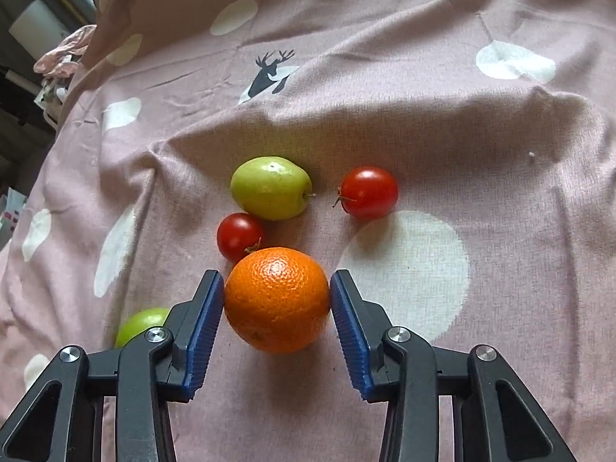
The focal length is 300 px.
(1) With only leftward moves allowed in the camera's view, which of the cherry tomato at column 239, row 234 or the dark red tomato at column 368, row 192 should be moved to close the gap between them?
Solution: the dark red tomato
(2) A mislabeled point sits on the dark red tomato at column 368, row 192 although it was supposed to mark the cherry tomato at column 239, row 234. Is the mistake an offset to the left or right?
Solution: right
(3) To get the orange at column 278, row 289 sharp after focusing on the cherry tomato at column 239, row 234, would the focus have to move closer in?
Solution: yes
